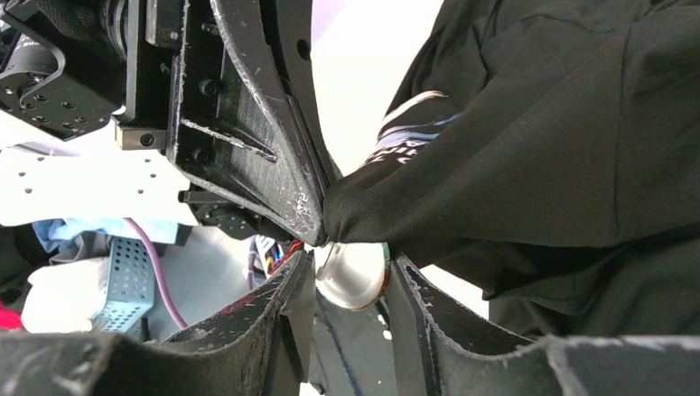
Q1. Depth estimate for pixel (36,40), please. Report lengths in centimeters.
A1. I'd estimate 21.0 centimeters.

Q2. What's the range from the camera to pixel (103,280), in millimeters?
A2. It's about 654 millimeters away.

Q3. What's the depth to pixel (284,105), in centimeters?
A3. 14.6 centimeters, roughly.

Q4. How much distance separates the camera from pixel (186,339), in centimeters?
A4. Somewhere near 6.7 centimeters.

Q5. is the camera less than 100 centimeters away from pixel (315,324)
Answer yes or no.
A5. yes

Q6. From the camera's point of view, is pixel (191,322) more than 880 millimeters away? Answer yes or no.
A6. no

